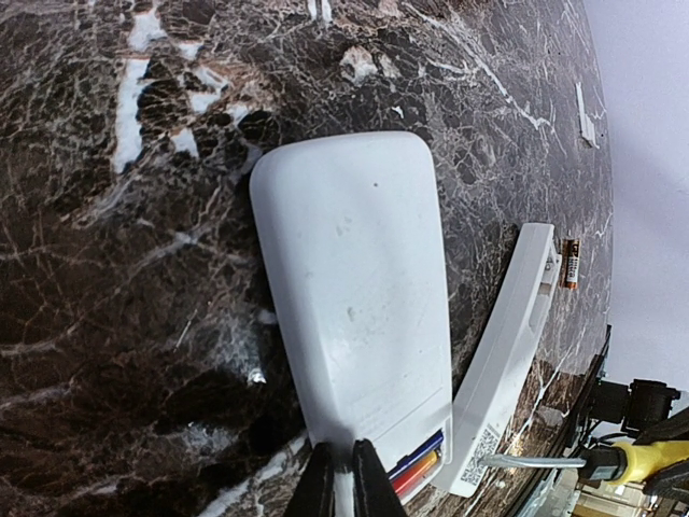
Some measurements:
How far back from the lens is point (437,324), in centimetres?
11 cm.

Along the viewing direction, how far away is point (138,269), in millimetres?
71 mm.

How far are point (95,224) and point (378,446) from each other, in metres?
0.09 m.

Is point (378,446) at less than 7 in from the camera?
Yes.

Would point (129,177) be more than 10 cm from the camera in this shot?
No.

